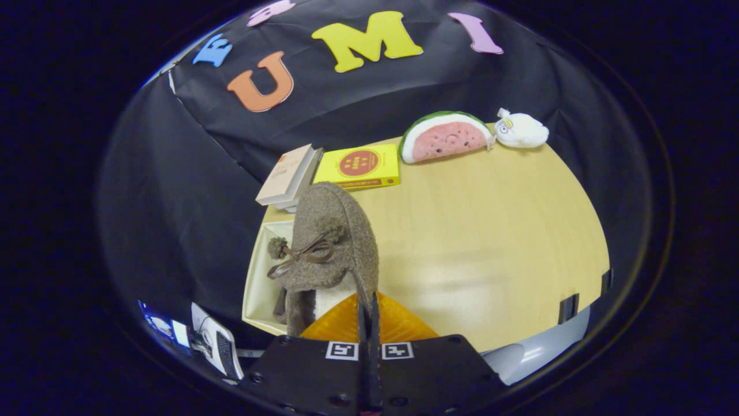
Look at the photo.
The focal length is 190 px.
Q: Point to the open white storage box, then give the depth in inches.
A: (257, 283), 12 inches
